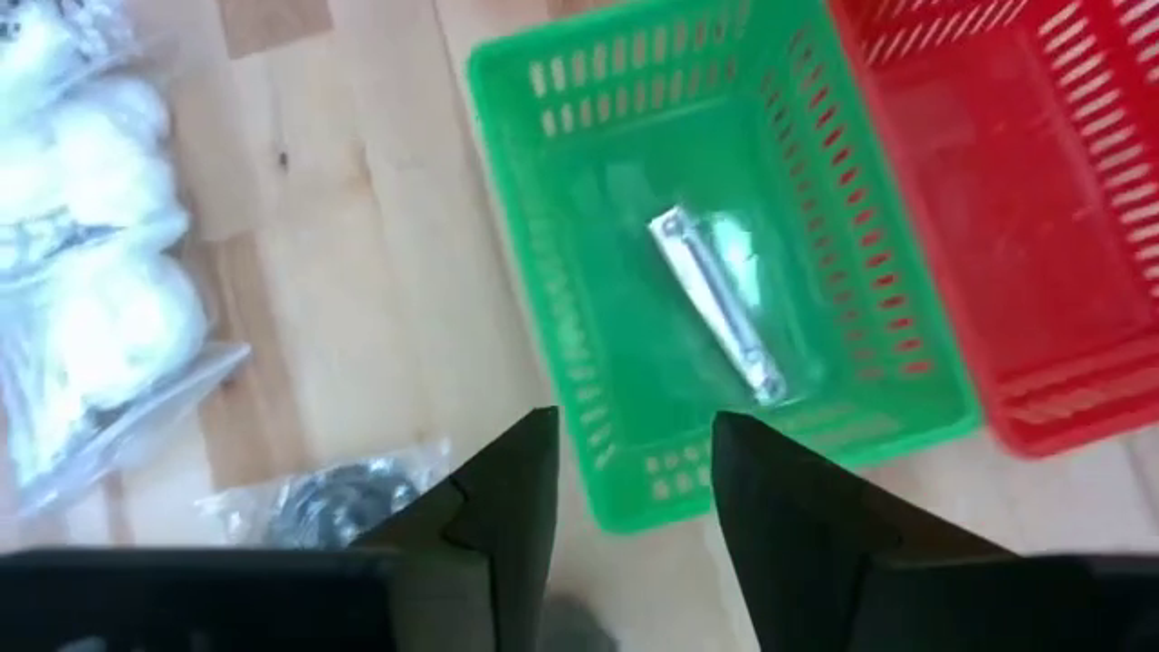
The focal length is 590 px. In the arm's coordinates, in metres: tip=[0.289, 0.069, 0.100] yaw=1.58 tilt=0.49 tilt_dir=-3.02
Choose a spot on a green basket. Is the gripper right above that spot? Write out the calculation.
Green basket: pixel (545, 109)
Where the gripper would land: (625, 416)
Offset right in the image ≈ -0.028 m
Offset up in the image ≈ 0.109 m
Image right, in the arm's axes = (cos(yaw), sin(yaw)) = (cos(1.58), sin(1.58)) = (-0.009, 1.000)
Image up, in the arm's axes = (-sin(yaw), cos(yaw)) = (-1.000, -0.009)
Move = offset right × image right + offset up × image up = -0.028 × (-0.009, 1.000) + 0.109 × (-1.000, -0.009) = (-0.109, -0.029) m
New position = tip + move = (0.289, 0.069) + (-0.109, -0.029) = (0.180, 0.040) m
Length of the move = √((-0.109)² + (-0.029)²) = 0.113 m
Lined up (within 0.02 m)? 0.113 ≥ 0.02, so no
